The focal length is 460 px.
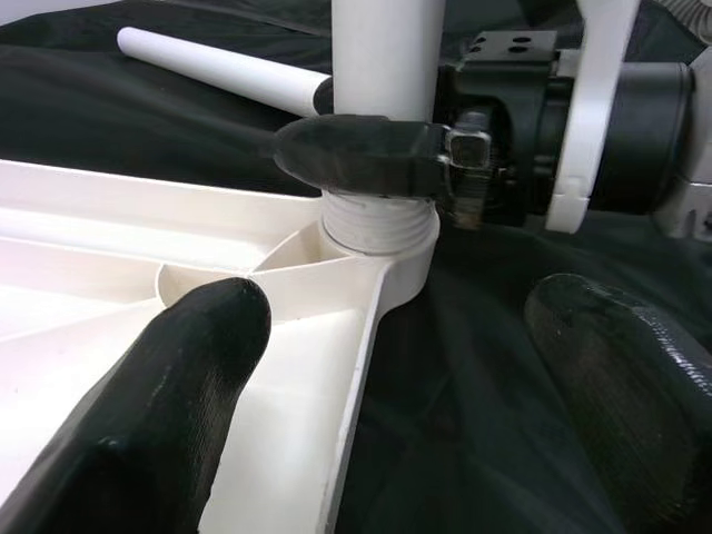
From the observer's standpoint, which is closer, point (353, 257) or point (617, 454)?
point (617, 454)

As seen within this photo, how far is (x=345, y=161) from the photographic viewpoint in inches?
5.70

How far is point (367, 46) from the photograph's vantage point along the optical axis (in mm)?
136

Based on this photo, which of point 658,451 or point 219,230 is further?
point 219,230

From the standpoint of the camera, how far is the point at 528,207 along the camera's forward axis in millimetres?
146

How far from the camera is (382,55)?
13.6 cm

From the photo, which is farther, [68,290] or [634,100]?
[68,290]

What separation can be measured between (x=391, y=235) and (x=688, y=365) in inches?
4.86

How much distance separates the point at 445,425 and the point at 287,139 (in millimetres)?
122

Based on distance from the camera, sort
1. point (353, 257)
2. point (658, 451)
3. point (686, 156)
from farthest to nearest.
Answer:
point (353, 257) > point (686, 156) > point (658, 451)

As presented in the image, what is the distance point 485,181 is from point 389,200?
40mm

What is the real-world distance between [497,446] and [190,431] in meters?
0.135

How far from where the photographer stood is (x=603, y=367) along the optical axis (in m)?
0.073

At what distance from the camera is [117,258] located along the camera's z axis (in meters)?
0.192

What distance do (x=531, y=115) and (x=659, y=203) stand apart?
0.159 ft

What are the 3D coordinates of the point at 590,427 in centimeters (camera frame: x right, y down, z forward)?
(3.9, 2.8, 7.7)

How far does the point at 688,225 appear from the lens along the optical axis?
13.0cm

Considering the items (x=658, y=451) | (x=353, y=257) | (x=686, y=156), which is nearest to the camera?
(x=658, y=451)

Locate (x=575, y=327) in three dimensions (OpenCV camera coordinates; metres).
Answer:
(0.039, 0.011, 0.081)

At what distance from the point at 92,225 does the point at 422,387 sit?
0.196m

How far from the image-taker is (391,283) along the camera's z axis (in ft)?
0.637

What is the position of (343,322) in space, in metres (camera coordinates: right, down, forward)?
(-0.008, 0.025, 0.198)

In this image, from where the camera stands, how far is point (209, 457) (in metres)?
0.068
